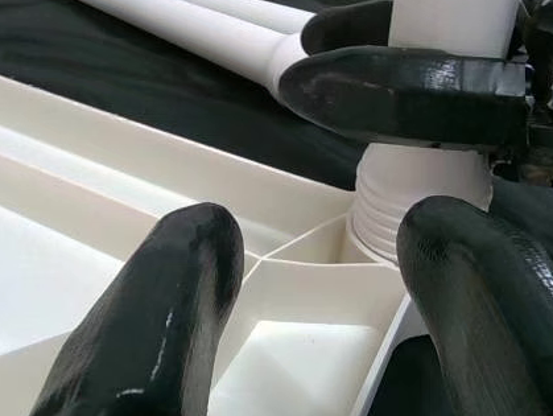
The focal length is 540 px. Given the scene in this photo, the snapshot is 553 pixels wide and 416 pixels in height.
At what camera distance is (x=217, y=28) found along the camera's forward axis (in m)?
0.372

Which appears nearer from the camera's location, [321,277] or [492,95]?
[492,95]

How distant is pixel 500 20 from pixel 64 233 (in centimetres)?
18.8

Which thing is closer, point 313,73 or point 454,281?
point 454,281

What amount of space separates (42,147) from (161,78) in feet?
0.418

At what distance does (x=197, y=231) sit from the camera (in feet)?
0.272

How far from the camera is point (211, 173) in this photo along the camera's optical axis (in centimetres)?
25.0

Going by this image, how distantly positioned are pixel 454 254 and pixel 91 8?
0.504 metres

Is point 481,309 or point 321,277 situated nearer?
point 481,309

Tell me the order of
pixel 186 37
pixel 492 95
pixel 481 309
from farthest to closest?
pixel 186 37, pixel 492 95, pixel 481 309

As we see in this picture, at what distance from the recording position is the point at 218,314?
0.282 feet

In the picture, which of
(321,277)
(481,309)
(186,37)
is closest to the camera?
(481,309)

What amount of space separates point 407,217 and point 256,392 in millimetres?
100

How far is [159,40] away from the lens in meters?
0.448

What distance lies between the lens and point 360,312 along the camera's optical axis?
0.195 meters

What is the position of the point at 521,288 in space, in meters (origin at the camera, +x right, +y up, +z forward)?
(0.030, -0.010, 0.066)

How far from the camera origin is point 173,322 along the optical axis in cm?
6.4

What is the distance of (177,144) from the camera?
0.250 metres

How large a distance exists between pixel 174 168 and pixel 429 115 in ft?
0.486

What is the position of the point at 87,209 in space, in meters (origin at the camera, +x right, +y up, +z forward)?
(-0.077, 0.000, 0.220)

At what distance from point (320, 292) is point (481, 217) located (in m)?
0.115

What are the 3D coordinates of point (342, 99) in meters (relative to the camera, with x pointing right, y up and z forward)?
(0.018, 0.029, 0.144)

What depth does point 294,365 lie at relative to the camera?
7.28 inches
